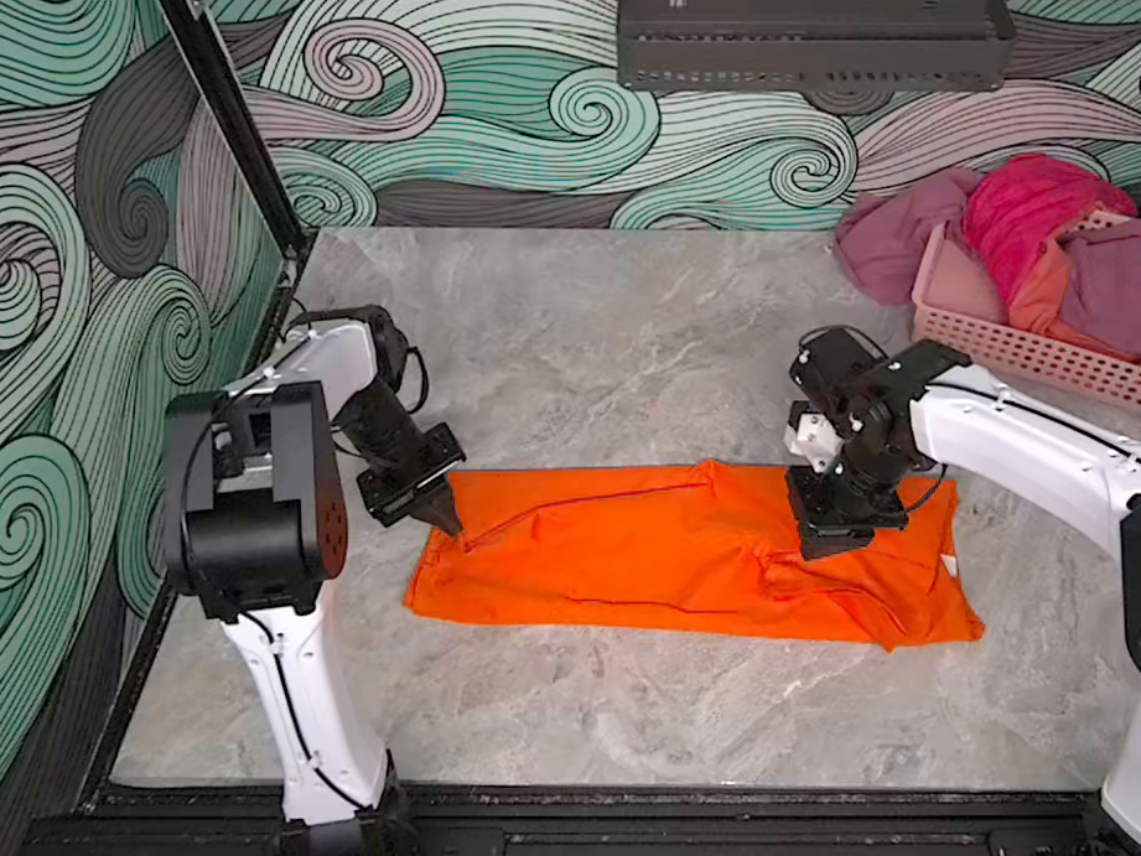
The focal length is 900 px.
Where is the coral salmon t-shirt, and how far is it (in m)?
(1036, 302), 1.089 m
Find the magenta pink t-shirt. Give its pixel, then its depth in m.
(1016, 206), 1.106 m
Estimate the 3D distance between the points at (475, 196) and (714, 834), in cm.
81.7
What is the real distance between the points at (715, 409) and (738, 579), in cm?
21.6
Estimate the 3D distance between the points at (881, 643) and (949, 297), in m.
0.482
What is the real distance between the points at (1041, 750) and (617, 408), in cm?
54.9
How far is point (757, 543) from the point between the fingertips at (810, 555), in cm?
7.3
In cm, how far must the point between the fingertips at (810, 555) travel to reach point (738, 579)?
8.7
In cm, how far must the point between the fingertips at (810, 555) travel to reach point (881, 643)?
10.5
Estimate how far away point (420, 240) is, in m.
1.241
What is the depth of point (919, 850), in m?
0.771
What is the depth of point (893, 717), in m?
0.834
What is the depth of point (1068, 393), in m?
1.063
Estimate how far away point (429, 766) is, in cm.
81.2
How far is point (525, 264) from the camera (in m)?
1.210
